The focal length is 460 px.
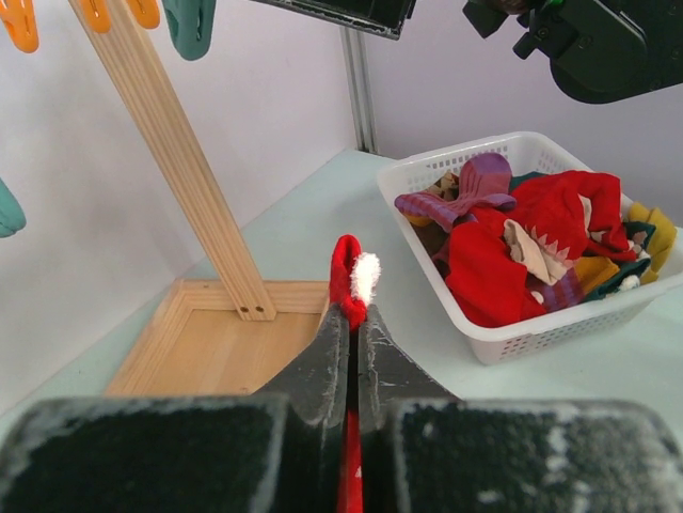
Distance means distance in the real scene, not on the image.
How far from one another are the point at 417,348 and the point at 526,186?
0.27 meters

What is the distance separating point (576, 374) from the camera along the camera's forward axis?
0.49 metres

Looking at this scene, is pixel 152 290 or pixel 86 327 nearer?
pixel 86 327

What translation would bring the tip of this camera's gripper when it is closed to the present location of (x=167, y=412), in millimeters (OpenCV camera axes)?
(-18, -7, -115)

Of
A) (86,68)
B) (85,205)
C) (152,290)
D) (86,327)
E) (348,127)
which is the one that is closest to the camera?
(86,68)

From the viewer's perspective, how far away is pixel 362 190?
0.83m

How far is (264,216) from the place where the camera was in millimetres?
811

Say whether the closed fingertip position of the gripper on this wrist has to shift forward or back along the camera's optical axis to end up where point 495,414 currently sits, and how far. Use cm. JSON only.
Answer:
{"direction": "back", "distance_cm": 11.6}

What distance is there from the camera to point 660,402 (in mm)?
448

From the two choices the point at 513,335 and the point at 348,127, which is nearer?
the point at 513,335

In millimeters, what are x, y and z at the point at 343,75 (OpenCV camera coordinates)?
(4, -346, 876)

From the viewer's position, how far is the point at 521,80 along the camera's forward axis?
71.3 cm

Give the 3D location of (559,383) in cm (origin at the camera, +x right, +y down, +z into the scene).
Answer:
(23.5, 13.6, 48.2)

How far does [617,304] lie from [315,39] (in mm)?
638

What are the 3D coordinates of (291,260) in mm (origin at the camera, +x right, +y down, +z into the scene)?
(-75, 6, 709)

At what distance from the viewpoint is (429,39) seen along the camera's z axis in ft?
2.51

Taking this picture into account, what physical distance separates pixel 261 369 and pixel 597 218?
16.85 inches

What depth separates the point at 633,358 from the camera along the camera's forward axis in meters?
0.49

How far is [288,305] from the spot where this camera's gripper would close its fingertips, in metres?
0.47

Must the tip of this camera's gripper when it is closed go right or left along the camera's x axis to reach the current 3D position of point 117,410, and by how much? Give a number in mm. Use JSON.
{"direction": "left", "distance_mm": 22}

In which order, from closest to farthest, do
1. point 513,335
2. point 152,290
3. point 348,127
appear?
point 513,335
point 152,290
point 348,127

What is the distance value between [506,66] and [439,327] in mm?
439

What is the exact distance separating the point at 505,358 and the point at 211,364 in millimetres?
349

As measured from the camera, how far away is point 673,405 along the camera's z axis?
44.3 cm

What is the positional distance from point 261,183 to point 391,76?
0.32m

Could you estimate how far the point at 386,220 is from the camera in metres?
0.74

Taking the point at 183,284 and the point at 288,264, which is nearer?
the point at 183,284
